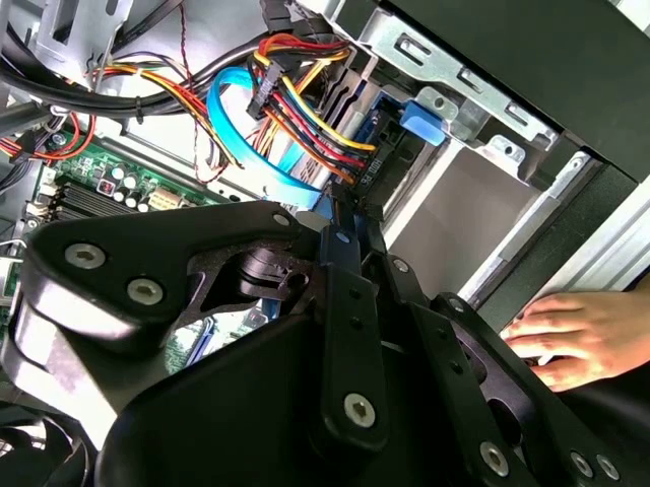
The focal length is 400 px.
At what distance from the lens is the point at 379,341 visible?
82 millimetres

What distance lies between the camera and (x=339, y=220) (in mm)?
135

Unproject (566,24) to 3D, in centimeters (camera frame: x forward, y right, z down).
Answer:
(12.5, 7.6, -6.8)

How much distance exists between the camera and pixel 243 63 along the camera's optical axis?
8.51 inches

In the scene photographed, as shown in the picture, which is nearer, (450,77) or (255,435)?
(255,435)

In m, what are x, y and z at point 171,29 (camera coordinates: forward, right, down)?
(0.257, -0.099, -0.137)

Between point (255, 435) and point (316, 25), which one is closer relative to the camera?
point (255, 435)

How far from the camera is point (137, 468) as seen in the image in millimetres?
51

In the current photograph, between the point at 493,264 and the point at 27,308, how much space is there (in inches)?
6.36

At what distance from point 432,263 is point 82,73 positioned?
228 millimetres

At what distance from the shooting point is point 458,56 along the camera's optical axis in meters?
0.130

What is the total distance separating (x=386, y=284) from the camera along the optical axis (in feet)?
0.381

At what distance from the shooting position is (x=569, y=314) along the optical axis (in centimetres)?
38.2

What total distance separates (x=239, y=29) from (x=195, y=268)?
0.748 feet

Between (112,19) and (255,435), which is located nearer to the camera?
(255,435)

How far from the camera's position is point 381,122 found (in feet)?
0.513

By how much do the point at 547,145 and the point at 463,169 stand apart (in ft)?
0.357

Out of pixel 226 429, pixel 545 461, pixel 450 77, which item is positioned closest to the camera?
pixel 226 429

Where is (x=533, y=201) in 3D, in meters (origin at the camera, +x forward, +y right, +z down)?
(0.162, 0.085, -0.016)

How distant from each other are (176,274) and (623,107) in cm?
15.6

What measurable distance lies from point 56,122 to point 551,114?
0.278 m

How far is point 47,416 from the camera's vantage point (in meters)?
0.327

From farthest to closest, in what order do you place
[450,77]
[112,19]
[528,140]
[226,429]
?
[112,19]
[528,140]
[450,77]
[226,429]
